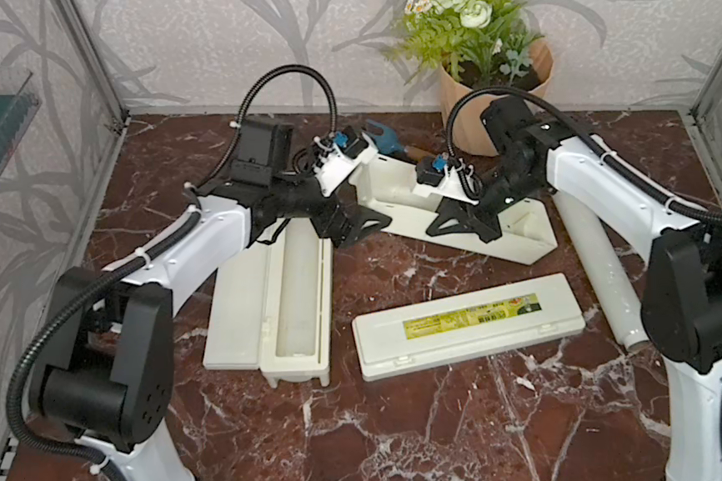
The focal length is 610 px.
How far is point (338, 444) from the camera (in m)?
0.837
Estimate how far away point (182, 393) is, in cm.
87.4
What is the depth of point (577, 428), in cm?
84.4
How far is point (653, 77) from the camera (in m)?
1.221
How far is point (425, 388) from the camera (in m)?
0.884
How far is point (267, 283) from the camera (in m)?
0.899
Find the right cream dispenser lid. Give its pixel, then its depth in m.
(494, 319), 0.914 m
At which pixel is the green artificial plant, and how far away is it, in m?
(480, 23), 0.938 m
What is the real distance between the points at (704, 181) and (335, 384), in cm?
76.0
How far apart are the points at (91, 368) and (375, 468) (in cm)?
45.9
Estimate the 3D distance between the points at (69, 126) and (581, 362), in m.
0.955
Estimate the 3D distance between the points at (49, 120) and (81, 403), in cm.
70.8
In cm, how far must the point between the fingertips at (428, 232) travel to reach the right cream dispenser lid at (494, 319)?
16.5
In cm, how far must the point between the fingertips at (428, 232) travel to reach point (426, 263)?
13.1
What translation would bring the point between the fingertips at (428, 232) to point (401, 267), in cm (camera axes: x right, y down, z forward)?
-3.7, 6.9, 11.1
